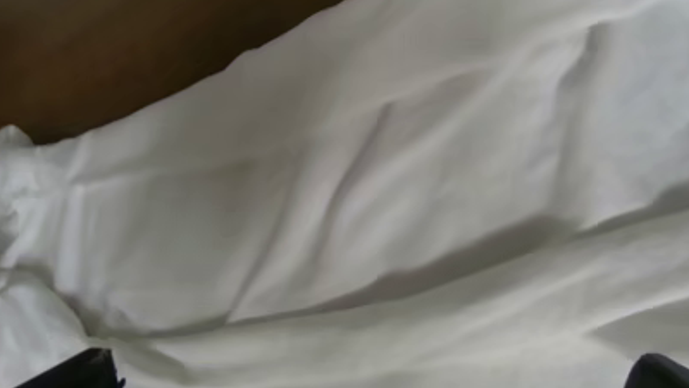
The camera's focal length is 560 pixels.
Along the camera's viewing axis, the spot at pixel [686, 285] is 19.6 centimeters out.
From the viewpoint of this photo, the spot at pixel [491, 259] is 24.0 centimeters away.
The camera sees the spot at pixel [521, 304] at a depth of 23.4 centimeters.
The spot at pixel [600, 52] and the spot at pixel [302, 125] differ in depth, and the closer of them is the spot at pixel [600, 52].
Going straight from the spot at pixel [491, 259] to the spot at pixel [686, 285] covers 7.4 centimeters.
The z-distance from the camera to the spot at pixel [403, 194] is 26.4 centimeters.
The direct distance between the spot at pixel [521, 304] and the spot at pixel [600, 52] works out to 10.7 centimeters.
